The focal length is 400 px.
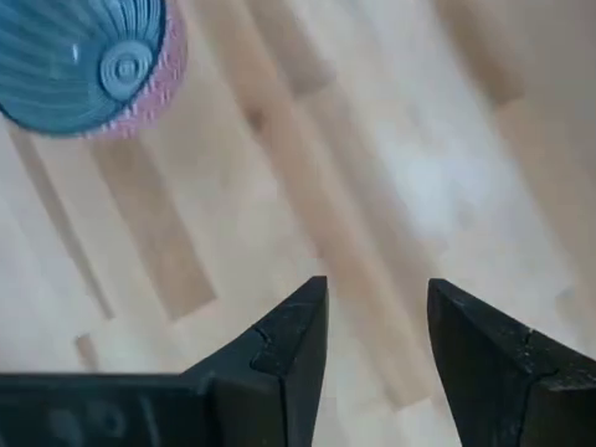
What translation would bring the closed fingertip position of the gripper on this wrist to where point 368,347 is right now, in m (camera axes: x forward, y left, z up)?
(0.211, -0.034, -0.081)

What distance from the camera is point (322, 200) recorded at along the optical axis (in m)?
0.33

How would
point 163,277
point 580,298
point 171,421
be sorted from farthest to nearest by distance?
point 163,277, point 580,298, point 171,421

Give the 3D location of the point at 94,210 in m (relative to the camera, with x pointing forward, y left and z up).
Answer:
(0.363, 0.172, 0.011)

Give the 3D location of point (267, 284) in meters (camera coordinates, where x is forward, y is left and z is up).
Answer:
(0.334, 0.024, -0.051)

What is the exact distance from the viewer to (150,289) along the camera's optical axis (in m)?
0.35

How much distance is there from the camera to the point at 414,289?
1.024 feet

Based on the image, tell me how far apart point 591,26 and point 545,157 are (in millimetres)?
109

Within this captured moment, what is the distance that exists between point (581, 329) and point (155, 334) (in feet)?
1.14

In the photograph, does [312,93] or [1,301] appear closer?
[312,93]

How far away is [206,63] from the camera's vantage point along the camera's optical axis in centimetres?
34.6

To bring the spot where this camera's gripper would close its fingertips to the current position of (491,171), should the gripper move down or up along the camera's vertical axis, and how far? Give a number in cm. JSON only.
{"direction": "up", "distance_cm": 6.0}

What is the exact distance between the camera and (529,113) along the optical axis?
0.30 meters

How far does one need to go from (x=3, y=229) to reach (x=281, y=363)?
1.330 ft

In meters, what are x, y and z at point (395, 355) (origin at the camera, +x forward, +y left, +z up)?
(0.314, -0.079, -0.107)

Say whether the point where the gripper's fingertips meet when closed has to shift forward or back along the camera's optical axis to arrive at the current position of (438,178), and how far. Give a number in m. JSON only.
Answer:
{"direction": "forward", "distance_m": 0.203}

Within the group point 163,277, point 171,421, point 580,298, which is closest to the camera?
point 171,421

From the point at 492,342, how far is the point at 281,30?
0.33 metres

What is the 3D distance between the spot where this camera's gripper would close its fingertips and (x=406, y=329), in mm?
226

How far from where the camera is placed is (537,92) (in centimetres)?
29.7

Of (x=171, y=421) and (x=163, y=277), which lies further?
(x=163, y=277)

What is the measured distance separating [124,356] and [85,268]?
83 millimetres

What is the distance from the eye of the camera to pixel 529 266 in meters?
0.30

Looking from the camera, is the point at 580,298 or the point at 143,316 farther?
the point at 143,316

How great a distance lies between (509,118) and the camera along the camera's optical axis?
30.0 cm

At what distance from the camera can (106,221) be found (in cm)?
36.1

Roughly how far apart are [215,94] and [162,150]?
65 mm
